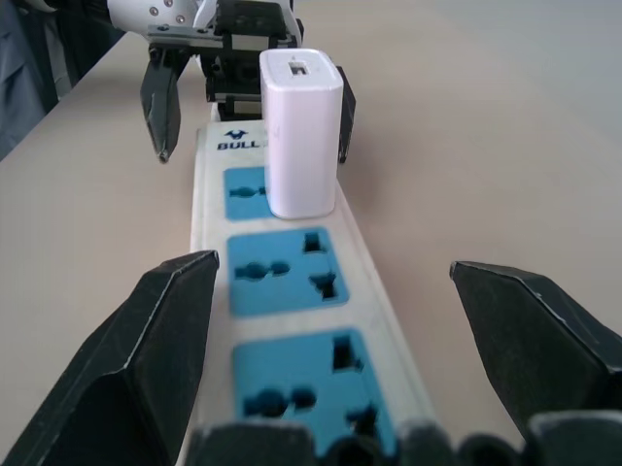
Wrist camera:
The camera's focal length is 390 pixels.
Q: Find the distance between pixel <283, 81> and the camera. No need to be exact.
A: 0.11 metres
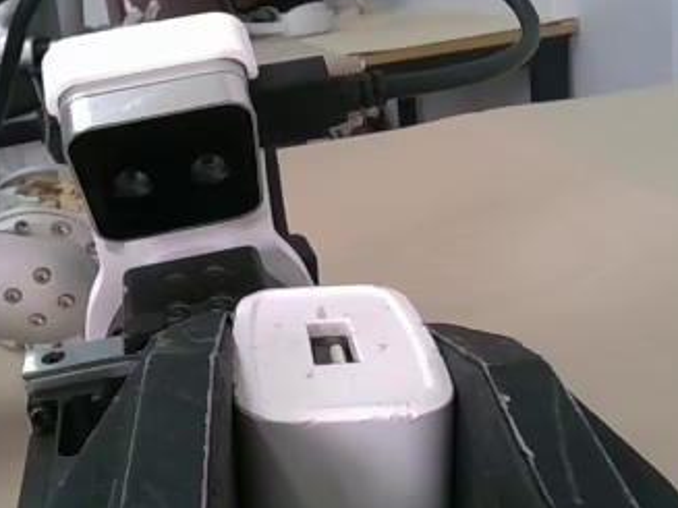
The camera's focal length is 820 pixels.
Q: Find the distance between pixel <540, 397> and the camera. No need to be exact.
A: 0.07 metres
